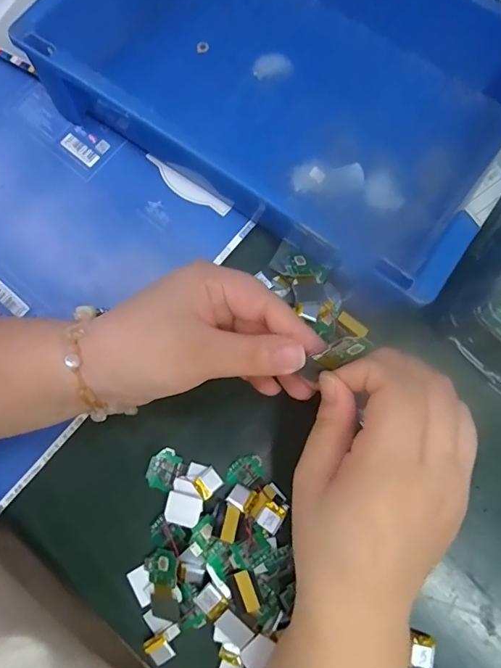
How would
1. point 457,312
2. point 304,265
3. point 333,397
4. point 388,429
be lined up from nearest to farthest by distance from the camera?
1. point 388,429
2. point 333,397
3. point 457,312
4. point 304,265

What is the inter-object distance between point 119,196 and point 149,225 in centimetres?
3.3

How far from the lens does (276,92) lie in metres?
0.329

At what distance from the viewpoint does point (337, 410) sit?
8.91 inches

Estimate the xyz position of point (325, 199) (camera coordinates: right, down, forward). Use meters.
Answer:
(0.051, -0.093, 0.313)

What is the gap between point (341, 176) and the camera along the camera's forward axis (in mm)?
314

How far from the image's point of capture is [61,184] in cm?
33.0

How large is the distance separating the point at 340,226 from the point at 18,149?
246mm

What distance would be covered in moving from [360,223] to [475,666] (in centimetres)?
28.1

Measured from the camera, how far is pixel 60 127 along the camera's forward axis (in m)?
0.335

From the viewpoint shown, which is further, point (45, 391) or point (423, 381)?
point (45, 391)

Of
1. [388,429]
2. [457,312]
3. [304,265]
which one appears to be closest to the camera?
[388,429]

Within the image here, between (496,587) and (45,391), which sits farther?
(496,587)

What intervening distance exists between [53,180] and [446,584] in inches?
15.12

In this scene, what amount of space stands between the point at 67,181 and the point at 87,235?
0.146 feet

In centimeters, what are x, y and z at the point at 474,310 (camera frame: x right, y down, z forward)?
(12.8, -1.4, 26.9)

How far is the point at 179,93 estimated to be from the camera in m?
0.323

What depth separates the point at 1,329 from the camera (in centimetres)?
24.9

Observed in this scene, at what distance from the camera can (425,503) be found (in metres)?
0.205

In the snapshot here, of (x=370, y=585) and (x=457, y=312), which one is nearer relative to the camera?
(x=370, y=585)

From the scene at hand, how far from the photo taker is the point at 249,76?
330 millimetres

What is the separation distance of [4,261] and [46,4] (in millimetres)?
171

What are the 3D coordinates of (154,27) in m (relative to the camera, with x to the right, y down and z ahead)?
(-0.071, -0.226, 0.322)
